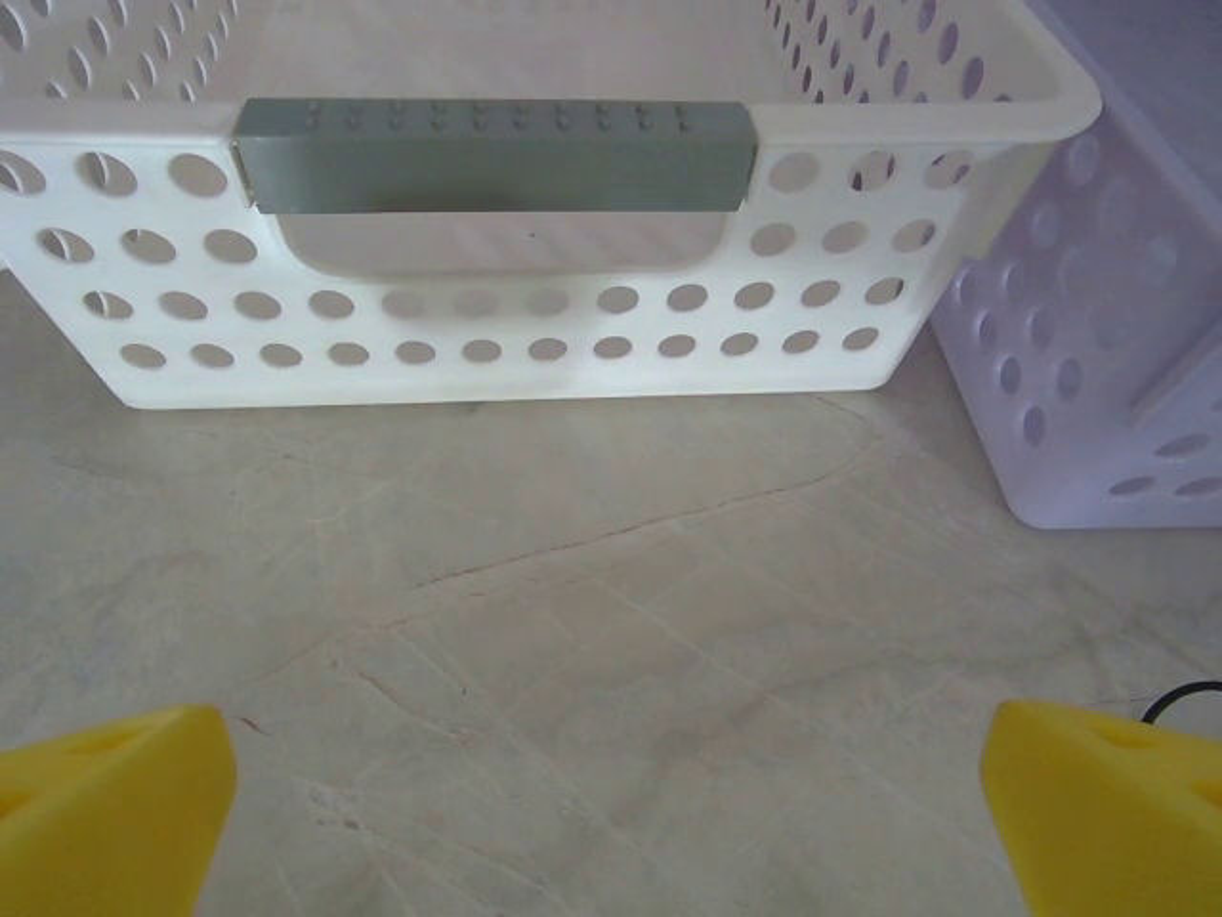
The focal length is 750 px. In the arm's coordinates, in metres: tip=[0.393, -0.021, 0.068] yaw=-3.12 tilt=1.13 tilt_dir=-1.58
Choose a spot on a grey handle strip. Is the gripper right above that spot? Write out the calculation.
Grey handle strip: pixel (493, 157)
Going straight down, the gripper lands at: (585, 836)
Error right in the image: about -0.019 m
Error up in the image: about 0.077 m
Image right, in the arm's axes = (cos(yaw), sin(yaw)) = (cos(-3.12), sin(-3.12)) = (-1.000, -0.022)
Image up, in the arm's axes = (-sin(yaw), cos(yaw)) = (0.022, -1.000)
Move = error right * image right + error up * image up = -0.019 * (-1.000, -0.022) + 0.077 * (0.022, -1.000) = (0.021, -0.077) m
New position = tip + move = (0.393, -0.021) + (0.021, -0.077) = (0.414, -0.098) m
Length of the move = sqrt(0.021^2 + (-0.077)^2) = 0.080 m
Lined up (within 0.02 m)? 0.080 >= 0.02, so no
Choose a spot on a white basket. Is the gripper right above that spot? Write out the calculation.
White basket: pixel (573, 344)
Going straight down, the gripper lands at: (585, 836)
Error right in the image: about -0.005 m
Error up in the image: about 0.095 m
Image right, in the arm's axes = (cos(yaw), sin(yaw)) = (cos(-3.12), sin(-3.12)) = (-1.000, -0.022)
Image up, in the arm's axes = (-sin(yaw), cos(yaw)) = (0.022, -1.000)
Move = error right * image right + error up * image up = -0.005 * (-1.000, -0.022) + 0.095 * (0.022, -1.000) = (0.007, -0.095) m
New position = tip + move = (0.393, -0.021) + (0.007, -0.095) = (0.400, -0.116) m
Length of the move = sqrt(0.007^2 + (-0.095)^2) = 0.095 m
Lined up (within 0.02 m)? 0.095 >= 0.02, so no
